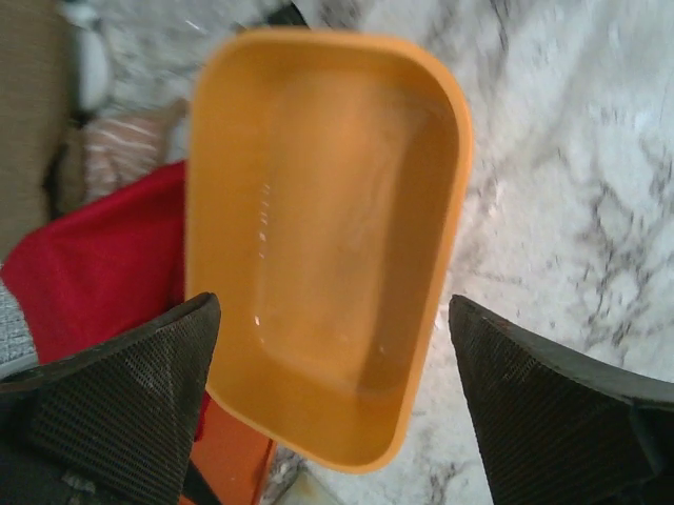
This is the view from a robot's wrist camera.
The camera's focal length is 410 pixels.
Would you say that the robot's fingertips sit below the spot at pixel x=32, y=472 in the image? no
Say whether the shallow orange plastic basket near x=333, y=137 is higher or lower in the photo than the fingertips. higher
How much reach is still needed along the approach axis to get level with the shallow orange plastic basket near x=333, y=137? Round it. 6 in
